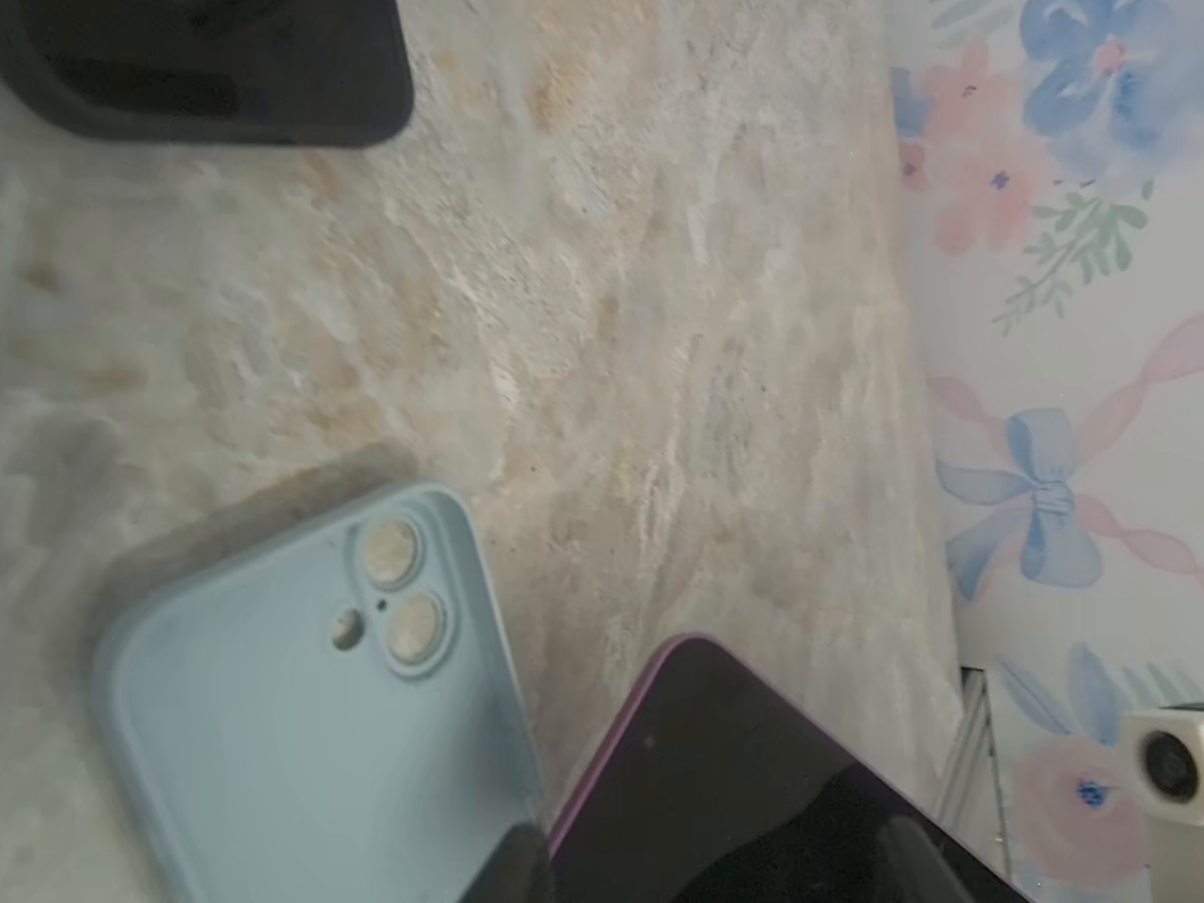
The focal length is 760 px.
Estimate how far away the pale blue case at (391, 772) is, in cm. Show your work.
Physical size ≈ 8.3 cm
Edges: (163, 871), (524, 716)
Apparent size = sqrt((524 - 163)^2 + (871 - 716)^2) = 393 px
Distance = focal length * physical size / apparent size = 760 * 8.3 / 393 = 16.1 cm
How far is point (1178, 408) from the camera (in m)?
0.56
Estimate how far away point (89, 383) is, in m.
0.13
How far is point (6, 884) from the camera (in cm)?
11.4
